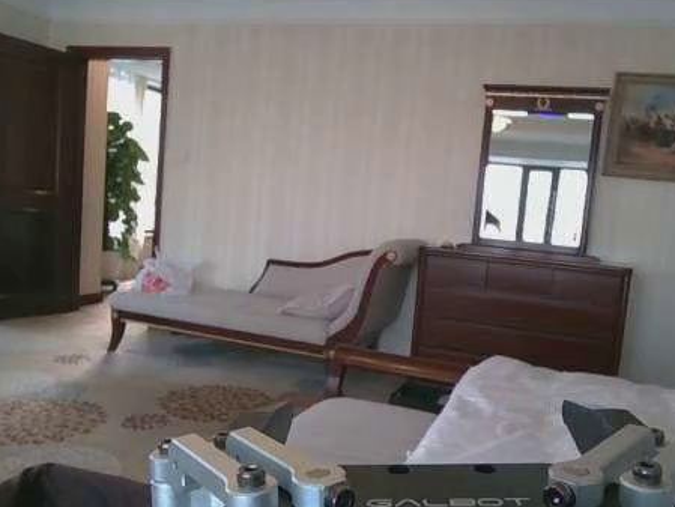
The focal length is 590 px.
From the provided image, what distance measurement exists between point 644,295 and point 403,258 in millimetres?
1497

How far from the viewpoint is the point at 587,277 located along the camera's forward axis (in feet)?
10.092

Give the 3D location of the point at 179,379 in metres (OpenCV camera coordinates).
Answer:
(-0.889, 0.720, 3.439)

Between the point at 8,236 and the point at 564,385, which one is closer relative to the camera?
the point at 564,385

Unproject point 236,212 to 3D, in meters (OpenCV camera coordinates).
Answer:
(-0.712, -0.288, 4.360)

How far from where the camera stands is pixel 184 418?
9.366 ft

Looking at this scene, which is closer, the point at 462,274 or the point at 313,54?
the point at 462,274

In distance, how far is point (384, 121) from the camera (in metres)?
3.941

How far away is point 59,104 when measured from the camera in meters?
4.665

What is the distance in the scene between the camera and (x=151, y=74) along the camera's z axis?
16.408 ft

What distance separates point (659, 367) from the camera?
3366mm

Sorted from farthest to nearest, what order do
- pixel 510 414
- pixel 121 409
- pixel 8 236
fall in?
pixel 8 236
pixel 121 409
pixel 510 414

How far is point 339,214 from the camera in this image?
4.079 m

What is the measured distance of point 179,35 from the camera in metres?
4.469

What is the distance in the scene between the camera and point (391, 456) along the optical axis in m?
1.474

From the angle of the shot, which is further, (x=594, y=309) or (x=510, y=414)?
(x=594, y=309)

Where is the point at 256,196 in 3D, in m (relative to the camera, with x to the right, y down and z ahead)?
(-0.566, -0.402, 4.301)

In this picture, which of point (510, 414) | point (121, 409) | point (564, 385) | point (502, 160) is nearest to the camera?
point (510, 414)

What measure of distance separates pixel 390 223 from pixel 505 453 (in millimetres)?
2924

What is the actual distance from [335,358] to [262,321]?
5.008ft

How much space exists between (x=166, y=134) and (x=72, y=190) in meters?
0.923

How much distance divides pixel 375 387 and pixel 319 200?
1.381 m

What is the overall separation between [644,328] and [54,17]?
483.1 centimetres
